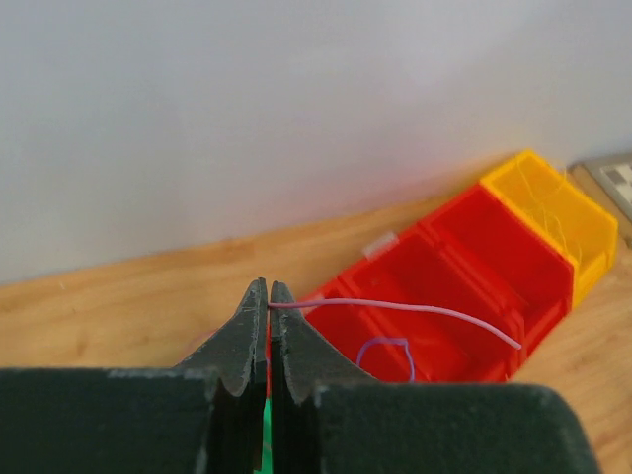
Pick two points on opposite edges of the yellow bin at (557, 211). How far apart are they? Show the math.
True size ≈ 18.1 cm
Opposite edges: (515, 157), (603, 274)
Size in the image = √((603 − 515)² + (274 − 157)²) = 146 px
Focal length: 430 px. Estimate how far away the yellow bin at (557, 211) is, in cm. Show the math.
Distance = focal length × true size / size in the image = 430 × 18.1 / 146 = 53.3 cm
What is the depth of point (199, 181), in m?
0.396
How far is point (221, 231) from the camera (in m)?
0.479
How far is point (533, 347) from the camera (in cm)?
44.9
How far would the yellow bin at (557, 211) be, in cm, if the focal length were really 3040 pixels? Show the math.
Distance = focal length × true size / size in the image = 3040 × 18.1 / 146 = 376.9 cm
